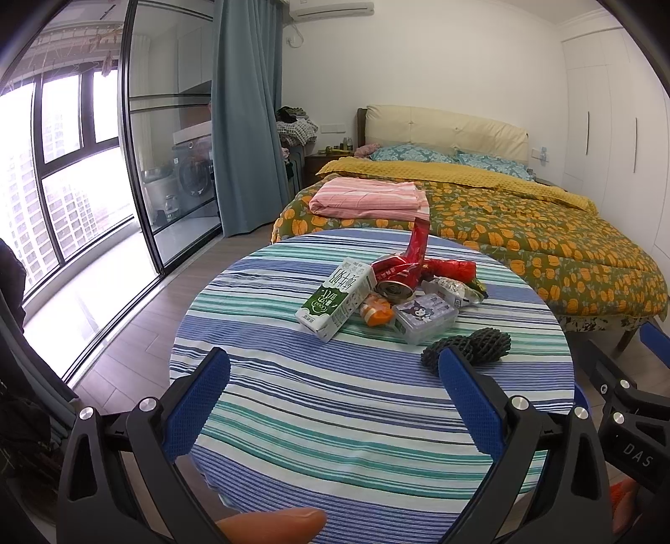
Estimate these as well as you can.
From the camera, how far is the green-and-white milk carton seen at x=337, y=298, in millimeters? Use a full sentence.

In this image, the depth of the green-and-white milk carton seen at x=337, y=298 is roughly 333 millimeters.

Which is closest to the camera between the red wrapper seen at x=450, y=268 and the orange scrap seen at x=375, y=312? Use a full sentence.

Comparing the red wrapper seen at x=450, y=268 and the orange scrap seen at x=375, y=312, the smaller distance from the camera belongs to the orange scrap.

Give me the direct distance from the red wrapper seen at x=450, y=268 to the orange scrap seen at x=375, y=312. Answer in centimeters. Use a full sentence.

From the red wrapper seen at x=450, y=268 to the orange scrap seen at x=375, y=312 it is 17 centimeters.

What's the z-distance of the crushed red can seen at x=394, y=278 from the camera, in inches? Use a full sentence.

The camera is separated from the crushed red can seen at x=394, y=278 by 14 inches.

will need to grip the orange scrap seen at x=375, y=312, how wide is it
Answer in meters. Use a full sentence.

The width of the orange scrap seen at x=375, y=312 is 0.04 meters.

